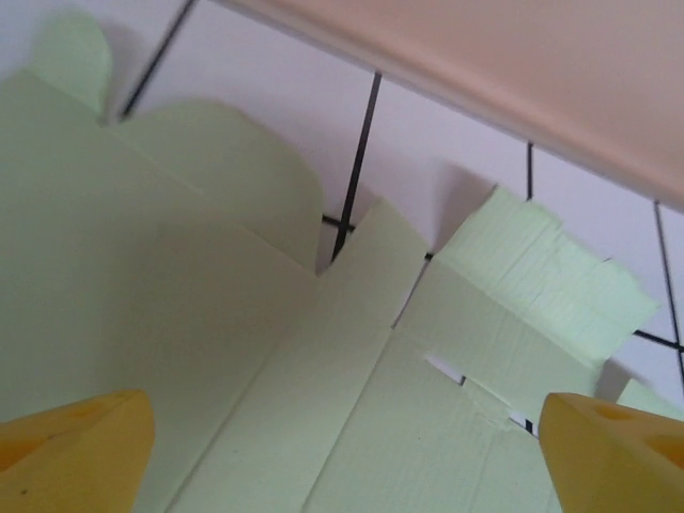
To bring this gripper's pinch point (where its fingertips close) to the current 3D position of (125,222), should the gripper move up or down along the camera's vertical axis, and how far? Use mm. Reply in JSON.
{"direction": "up", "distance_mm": 48}

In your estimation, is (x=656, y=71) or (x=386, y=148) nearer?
(x=386, y=148)

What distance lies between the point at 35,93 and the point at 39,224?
5.6cm

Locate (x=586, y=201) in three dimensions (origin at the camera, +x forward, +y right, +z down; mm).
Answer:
(249, 146, -34)

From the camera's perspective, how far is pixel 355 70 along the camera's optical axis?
0.737 ft

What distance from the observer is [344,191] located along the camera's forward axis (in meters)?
0.193

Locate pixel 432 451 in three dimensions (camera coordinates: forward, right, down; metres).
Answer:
(0.163, 0.036, 0.075)

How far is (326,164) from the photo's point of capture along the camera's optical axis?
0.643 feet

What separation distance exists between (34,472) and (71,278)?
0.098 m

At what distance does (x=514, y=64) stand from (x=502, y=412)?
196 mm

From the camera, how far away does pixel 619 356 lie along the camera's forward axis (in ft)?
0.701

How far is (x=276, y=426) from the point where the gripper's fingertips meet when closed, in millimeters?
64

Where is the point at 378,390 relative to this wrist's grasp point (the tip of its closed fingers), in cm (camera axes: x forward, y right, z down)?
(7.1, 1.4, 1.7)

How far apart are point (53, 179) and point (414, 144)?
160 mm

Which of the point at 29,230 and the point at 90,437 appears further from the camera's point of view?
the point at 29,230

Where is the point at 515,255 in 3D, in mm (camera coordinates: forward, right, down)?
(193, 81, -1)

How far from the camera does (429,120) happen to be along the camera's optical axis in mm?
229

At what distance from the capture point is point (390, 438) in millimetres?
159

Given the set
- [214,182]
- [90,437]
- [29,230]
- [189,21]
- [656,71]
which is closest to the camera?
[90,437]

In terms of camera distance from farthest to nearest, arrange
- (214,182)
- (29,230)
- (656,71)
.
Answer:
1. (656,71)
2. (214,182)
3. (29,230)

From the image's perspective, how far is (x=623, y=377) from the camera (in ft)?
0.687

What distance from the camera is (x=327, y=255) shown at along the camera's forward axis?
17.9 centimetres

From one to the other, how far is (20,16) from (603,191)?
0.310 m

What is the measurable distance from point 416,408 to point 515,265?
8.1 cm

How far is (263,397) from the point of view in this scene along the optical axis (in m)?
0.150

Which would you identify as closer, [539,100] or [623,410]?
[623,410]

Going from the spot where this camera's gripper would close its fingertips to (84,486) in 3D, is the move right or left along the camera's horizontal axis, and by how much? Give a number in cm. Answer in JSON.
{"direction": "left", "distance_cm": 4.5}
